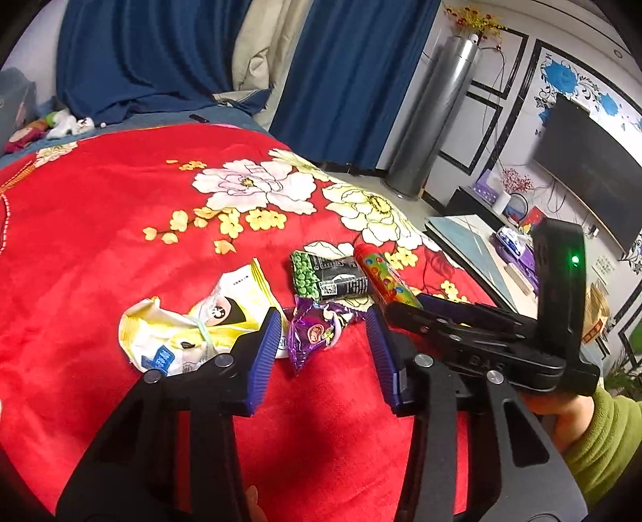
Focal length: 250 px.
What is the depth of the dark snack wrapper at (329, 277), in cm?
22.7
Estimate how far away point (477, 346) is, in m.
0.113
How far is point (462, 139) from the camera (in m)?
1.947
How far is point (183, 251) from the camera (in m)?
0.189
